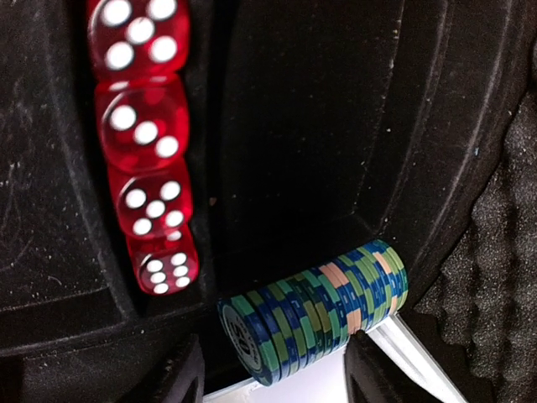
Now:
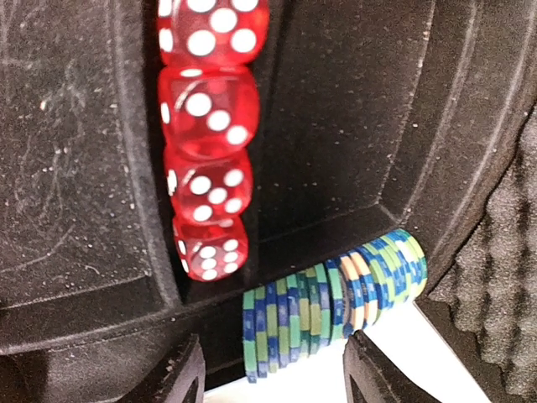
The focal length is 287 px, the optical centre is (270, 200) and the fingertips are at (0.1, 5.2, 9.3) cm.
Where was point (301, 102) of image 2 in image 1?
[253, 110]
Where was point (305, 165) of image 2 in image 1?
[266, 175]
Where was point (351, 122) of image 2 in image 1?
[314, 128]
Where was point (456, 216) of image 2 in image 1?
[436, 225]
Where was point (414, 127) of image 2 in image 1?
[388, 132]
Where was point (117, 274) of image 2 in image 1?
[79, 286]
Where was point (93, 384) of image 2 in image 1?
[66, 394]
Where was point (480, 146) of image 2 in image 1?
[458, 149]
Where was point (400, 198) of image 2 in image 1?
[376, 207]
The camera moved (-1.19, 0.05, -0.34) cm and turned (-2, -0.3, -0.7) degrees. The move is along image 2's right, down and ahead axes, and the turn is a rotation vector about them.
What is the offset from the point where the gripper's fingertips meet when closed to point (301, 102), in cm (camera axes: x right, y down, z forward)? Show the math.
Same point in image 1: (253, 110)
Lens distortion: small
With the camera's turn undone = (253, 110) rotated by (2, 0.3, 0.7) degrees = (255, 99)
Parallax in x = 255 - 301 = -46 px
Pixels from centre = 255 - 270 = -15 px
Depth = (focal length * move right - pixels from centre * move ahead) / parallax = (287 * (-1.19) - (-15) * (-0.34)) / (-46) = (-341.53 - 5.1) / (-46) = -346.63 / (-46) = 7.5 cm
Right of the camera ≈ 0.9 cm
Down from the camera ≈ -2.7 cm
From the fingertips = (right, down, depth) - fingertips = (0.9, -2.7, 7.5) - (0.1, 5.2, 9.3) = (0.8, -7.9, -1.8) cm
Would closing now pinch that exact spot? no
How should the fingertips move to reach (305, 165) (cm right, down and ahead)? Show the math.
Same point in image 1: (266, 175)
Lens distortion: small
With the camera's turn undone = (266, 175) rotated by (2, 0.3, 0.7) degrees = (268, 165)
Parallax in x = 268 - 305 = -37 px
Pixels from centre = 268 - 270 = -2 px
Depth = (focal length * move right - pixels from centre * move ahead) / parallax = (287 * (-1.19) - (-2) * (-0.34)) / (-37) = (-341.53 - 0.68) / (-37) = -342.21 / (-37) = 9.2 cm
Right of the camera = (x - centre x) * depth / focal length = (305 - 270) * 9.2 / 287 = 1.1 cm
Down from the camera = (y - centre y) * depth / focal length = (165 - 200) * 9.2 / 287 = -1.1 cm
From the fingertips = (right, down, depth) - fingertips = (1.1, -1.1, 9.2) - (0.1, 5.2, 9.3) = (1.0, -6.3, -0.1) cm
Would closing now pinch that exact spot? no
